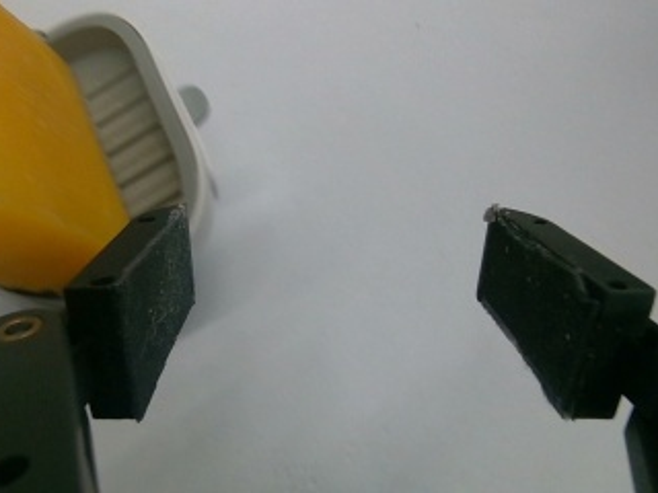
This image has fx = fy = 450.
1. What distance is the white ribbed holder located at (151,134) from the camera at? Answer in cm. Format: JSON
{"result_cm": 18.3}
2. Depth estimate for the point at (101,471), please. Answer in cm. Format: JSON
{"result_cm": 15.8}
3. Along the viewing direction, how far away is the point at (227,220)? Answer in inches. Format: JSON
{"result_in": 8.6}
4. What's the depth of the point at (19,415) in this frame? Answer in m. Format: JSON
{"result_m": 0.054}
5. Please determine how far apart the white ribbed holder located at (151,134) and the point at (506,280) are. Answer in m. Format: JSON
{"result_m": 0.151}
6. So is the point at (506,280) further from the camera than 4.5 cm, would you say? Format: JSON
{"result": true}
